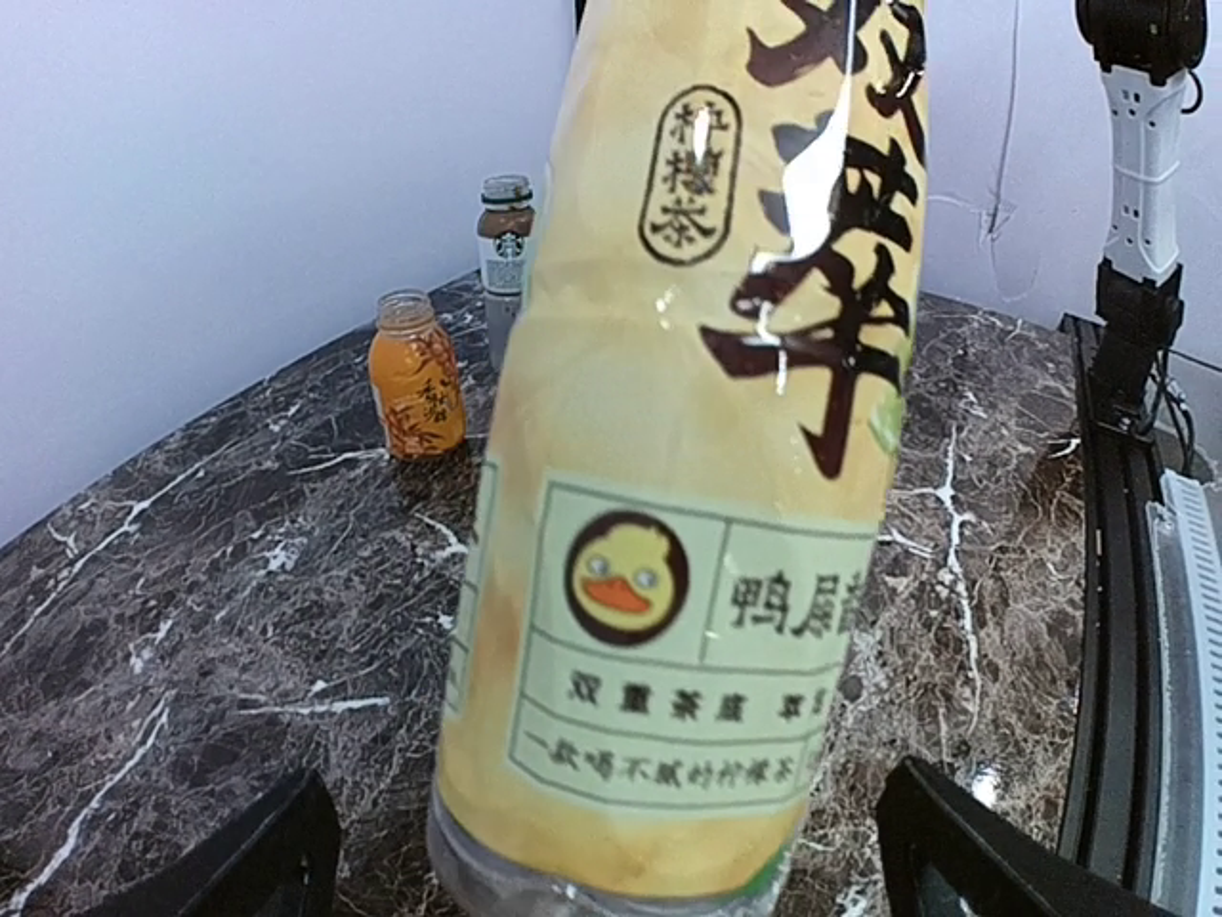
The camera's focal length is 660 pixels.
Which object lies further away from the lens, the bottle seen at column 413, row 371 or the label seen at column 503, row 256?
The label.

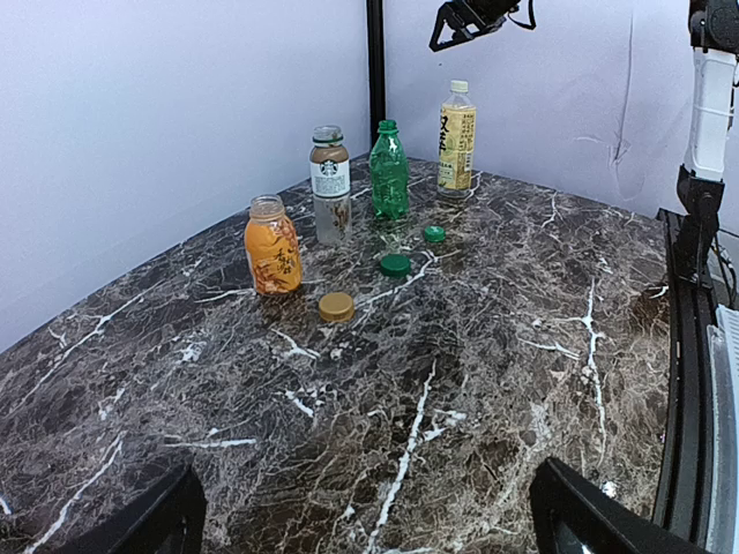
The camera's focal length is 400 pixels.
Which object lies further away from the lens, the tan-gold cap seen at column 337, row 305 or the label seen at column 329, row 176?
The label.

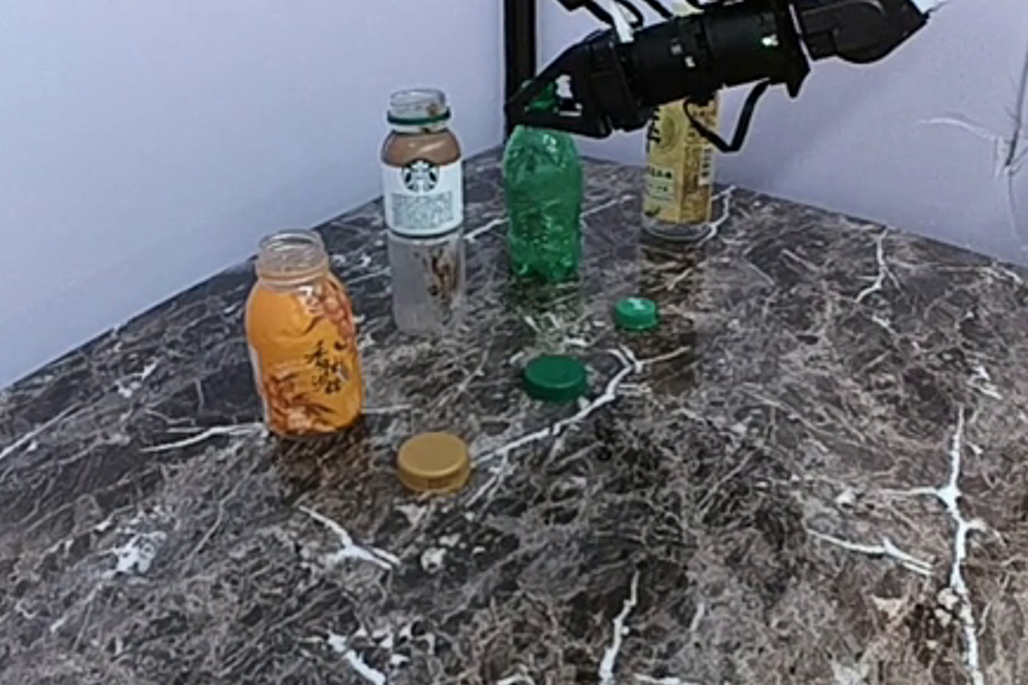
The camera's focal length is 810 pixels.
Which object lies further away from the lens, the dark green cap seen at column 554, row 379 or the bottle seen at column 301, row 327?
The dark green cap.

